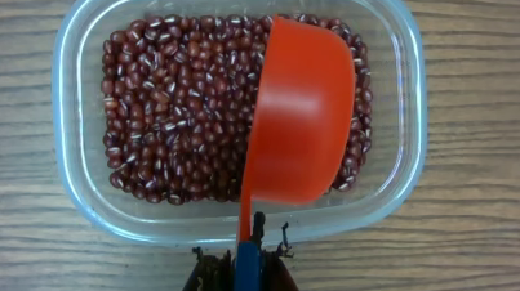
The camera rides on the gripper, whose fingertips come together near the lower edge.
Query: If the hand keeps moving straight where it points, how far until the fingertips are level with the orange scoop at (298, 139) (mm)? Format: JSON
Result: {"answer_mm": 57}
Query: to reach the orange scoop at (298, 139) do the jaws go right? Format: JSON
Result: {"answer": true}
